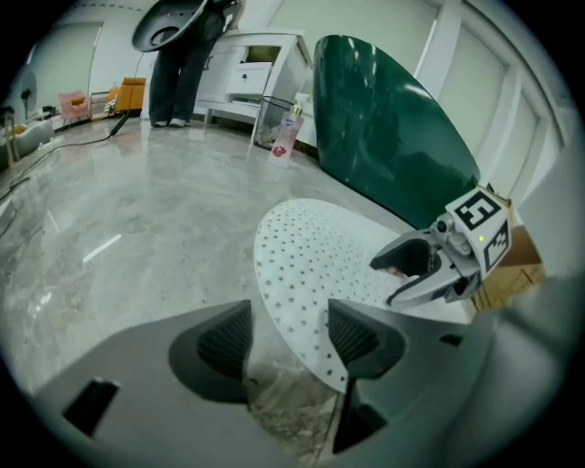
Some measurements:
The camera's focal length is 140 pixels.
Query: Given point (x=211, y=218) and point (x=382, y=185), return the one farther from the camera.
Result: point (x=382, y=185)
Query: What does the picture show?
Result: A fisheye view from a gripper shows a second gripper at a white board full of holes, with a curved green object, a bottle and a standing person on a shiny floor beyond.
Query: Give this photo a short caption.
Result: Robot grippers at a perforated white board
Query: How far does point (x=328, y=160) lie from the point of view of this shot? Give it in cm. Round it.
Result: 64
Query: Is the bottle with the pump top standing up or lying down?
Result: Standing up
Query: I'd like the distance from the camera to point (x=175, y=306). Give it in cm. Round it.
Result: 8
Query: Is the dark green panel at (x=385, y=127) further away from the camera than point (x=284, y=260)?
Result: Yep.
